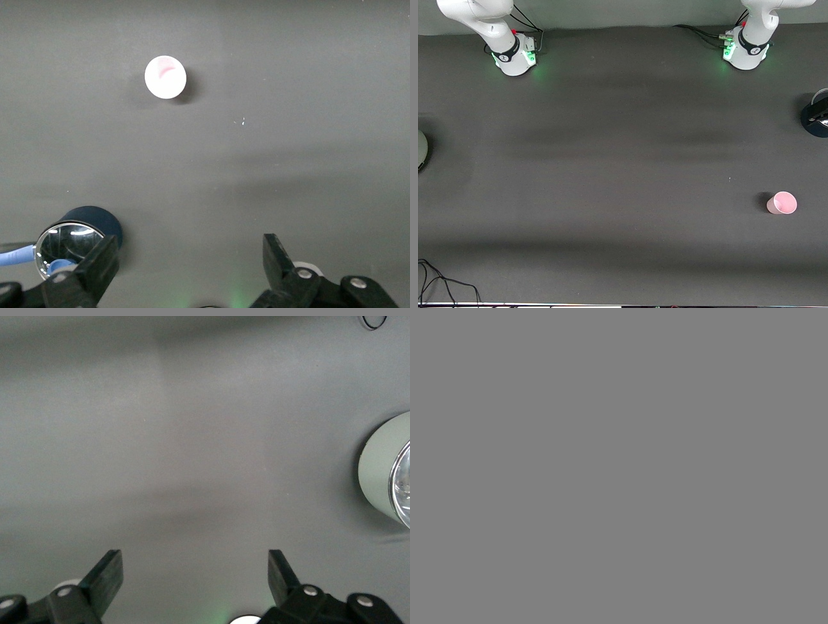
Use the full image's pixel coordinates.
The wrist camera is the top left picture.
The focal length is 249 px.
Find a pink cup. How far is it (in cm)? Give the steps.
Position in the image: (165, 77)
Opposite edges: (150, 61), (180, 92)
Apparent span = √((180 − 150)² + (92 − 61)²) = 43 px
Actual span ≈ 8.0 cm
Distance = focal length × actual span / apparent span = 249 × 8.0 / 43 = 46.3 cm
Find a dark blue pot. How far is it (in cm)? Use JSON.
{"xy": [104, 218], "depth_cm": 58.2}
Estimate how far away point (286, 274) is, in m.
0.11
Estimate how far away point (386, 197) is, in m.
0.61
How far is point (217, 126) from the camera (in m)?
0.56
